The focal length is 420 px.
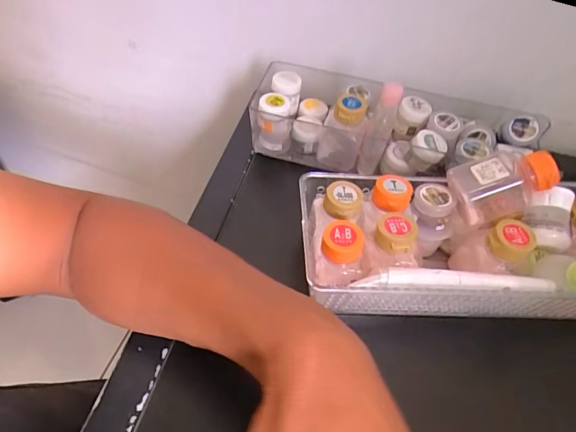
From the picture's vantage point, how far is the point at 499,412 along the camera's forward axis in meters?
0.391

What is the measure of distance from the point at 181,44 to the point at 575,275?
1.482 ft

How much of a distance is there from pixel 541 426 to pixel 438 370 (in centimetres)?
9.4

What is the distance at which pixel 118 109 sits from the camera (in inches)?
28.03

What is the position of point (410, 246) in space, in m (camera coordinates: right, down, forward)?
(0.086, 0.022, 0.302)

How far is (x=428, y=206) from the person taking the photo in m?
0.347

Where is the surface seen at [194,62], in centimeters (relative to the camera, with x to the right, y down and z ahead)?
(-12.1, -19.8, 53.0)

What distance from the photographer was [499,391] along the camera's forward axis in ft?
1.283

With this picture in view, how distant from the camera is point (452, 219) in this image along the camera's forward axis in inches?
14.24

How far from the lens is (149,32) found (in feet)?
1.732

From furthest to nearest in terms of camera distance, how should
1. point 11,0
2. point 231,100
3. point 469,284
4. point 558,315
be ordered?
1. point 11,0
2. point 231,100
3. point 558,315
4. point 469,284

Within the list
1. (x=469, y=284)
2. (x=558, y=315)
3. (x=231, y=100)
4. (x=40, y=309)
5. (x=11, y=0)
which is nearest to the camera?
(x=469, y=284)

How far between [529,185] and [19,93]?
2.751 feet

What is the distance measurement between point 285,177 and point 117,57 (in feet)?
1.156

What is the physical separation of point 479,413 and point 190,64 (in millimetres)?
507

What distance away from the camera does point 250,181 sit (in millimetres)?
483

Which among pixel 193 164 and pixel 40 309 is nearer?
pixel 193 164

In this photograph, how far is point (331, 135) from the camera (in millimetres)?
417

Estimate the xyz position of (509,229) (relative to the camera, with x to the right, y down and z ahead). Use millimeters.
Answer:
(162, 10, 318)

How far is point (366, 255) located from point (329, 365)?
0.144 metres

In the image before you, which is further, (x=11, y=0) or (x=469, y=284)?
(x=11, y=0)

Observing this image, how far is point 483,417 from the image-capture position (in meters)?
0.395
